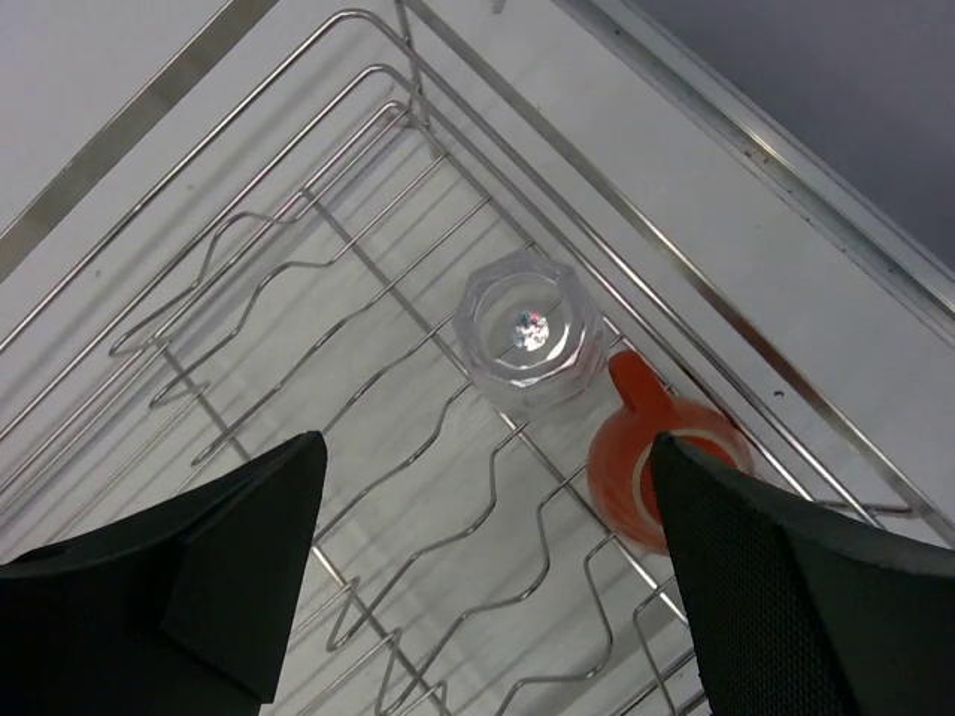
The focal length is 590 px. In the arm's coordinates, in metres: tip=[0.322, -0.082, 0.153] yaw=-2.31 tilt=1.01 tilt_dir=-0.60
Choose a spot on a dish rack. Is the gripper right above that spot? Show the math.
Dish rack: pixel (469, 588)
Going straight down, the gripper lands at: (550, 438)
Gap right in the picture ≈ -0.039 m
Gap up in the picture ≈ -0.073 m
Picture right, in the arm's axes = (cos(yaw), sin(yaw)) = (cos(-2.31), sin(-2.31)) = (-0.674, -0.739)
Picture up, in the arm's axes = (-sin(yaw), cos(yaw)) = (0.739, -0.674)
Move = gap right × picture right + gap up × picture up = -0.039 × (-0.674, -0.739) + (-0.073) × (0.739, -0.674) = (-0.028, 0.078) m
Target = tip + move = (0.322, -0.082) + (-0.028, 0.078) = (0.294, -0.004) m
Length of the move = √((-0.028)² + 0.078²) = 0.083 m
Lined up (within 0.02 m)? 0.083 ≥ 0.02, so no
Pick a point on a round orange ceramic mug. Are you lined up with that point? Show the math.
Round orange ceramic mug: pixel (618, 461)
Going straight down, the gripper lands at: (550, 438)
Gap right in the picture ≈ 0.033 m
Gap up in the picture ≈ -0.008 m
Picture right, in the arm's axes = (cos(yaw), sin(yaw)) = (cos(-2.31), sin(-2.31)) = (-0.674, -0.739)
Picture up, in the arm's axes = (-sin(yaw), cos(yaw)) = (0.739, -0.674)
Move = gap right × picture right + gap up × picture up = 0.033 × (-0.674, -0.739) + (-0.008) × (0.739, -0.674) = (-0.028, -0.019) m
Target = tip + move = (0.322, -0.082) + (-0.028, -0.019) = (0.294, -0.101) m
Length of the move = √((-0.028)² + (-0.019)²) = 0.034 m
Lined up (within 0.02 m)? 0.034 ≥ 0.02, so no
